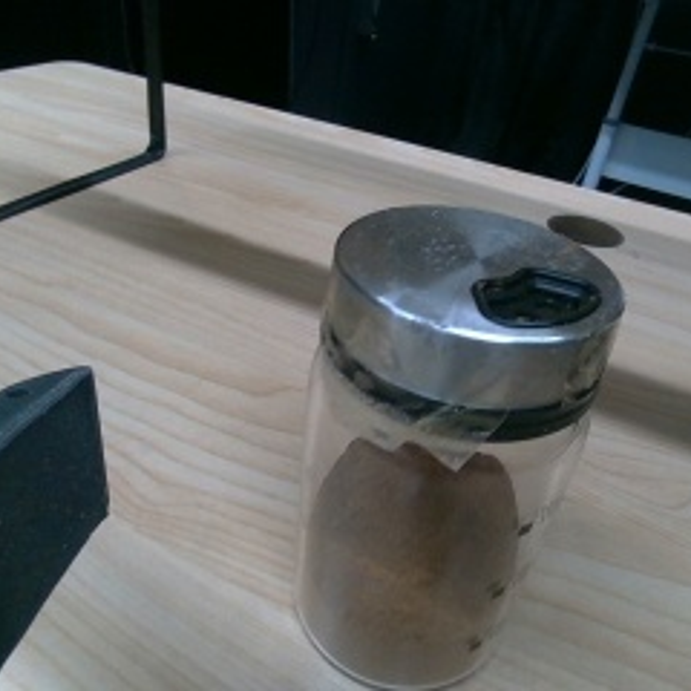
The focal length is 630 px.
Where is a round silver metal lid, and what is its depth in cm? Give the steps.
Location: (476, 306)
Endpoints: (335, 275), (609, 343)
Apparent size = sqrt((609 - 335)^2 + (343 - 275)^2) = 282 px
True size ≈ 4.7 cm
Distance = focal length * true size / apparent size = 630 * 4.7 / 282 = 10.5 cm
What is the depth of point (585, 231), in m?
0.402
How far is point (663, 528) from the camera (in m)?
0.206
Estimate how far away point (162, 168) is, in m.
0.422
